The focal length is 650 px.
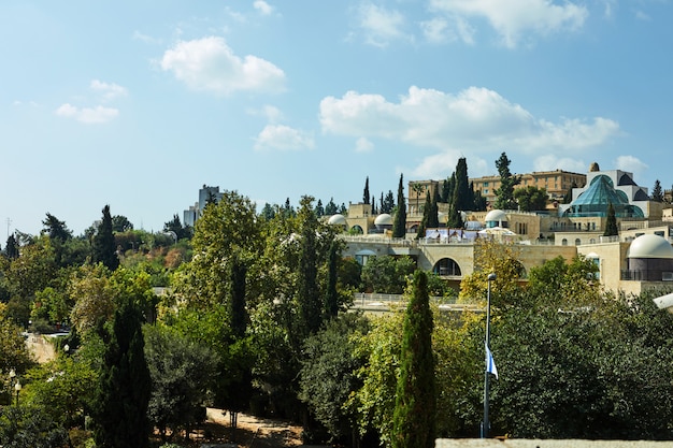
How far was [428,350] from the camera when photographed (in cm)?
1593

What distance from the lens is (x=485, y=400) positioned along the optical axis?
48.4ft

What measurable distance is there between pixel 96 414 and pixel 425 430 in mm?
9736

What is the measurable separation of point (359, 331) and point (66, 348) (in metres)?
14.2

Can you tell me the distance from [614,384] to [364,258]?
3987 centimetres

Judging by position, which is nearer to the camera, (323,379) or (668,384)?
(668,384)

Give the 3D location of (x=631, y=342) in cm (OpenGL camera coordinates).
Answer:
(867, -347, -1902)

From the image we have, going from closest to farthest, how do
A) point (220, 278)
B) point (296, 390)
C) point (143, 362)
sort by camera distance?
point (143, 362)
point (296, 390)
point (220, 278)

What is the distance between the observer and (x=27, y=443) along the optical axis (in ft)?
61.7

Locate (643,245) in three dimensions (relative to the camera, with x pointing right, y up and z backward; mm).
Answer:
(18647, -1306, -39344)

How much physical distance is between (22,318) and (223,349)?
32.6 metres

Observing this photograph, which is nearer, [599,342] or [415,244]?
[599,342]

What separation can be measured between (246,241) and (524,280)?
22317mm

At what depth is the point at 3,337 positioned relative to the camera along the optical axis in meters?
30.1

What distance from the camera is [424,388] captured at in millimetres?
15586

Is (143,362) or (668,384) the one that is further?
(143,362)

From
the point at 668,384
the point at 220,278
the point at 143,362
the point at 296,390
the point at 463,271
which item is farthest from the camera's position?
the point at 463,271

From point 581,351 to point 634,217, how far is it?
66.1 m

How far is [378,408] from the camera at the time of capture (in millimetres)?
18688

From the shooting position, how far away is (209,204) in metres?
31.4

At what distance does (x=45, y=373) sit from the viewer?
22.7 metres

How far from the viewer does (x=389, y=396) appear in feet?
60.4

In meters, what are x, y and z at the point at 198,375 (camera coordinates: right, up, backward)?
(-4.55, -4.99, -21.31)
